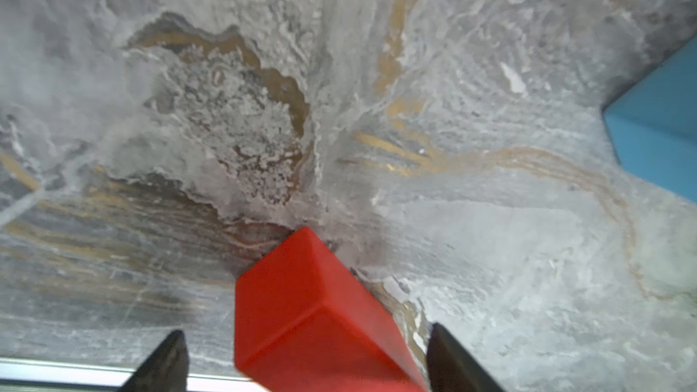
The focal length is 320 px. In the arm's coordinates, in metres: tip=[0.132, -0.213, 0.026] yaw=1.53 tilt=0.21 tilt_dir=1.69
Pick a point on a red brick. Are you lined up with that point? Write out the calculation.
Red brick: pixel (304, 311)
Where the gripper would land: (307, 339)
Error right in the picture ~ -0.003 m
Error up in the picture ~ 0.024 m
Picture right, in the arm's axes = (cos(yaw), sin(yaw)) = (cos(1.53), sin(1.53)) = (0.041, 0.999)
Picture up, in the arm's axes = (-sin(yaw), cos(yaw)) = (-0.999, 0.041)
Move = error right * picture right + error up * picture up = -0.003 * (0.041, 0.999) + 0.024 * (-0.999, 0.041) = (-0.024, -0.002) m
Goal = tip + move = (0.132, -0.213) + (-0.024, -0.002) = (0.108, -0.215) m
Length of the move = sqrt((-0.024)**2 + (-0.002)**2) = 0.024 m
Lined up (within 0.02 m)? 0.024 >= 0.02, so no
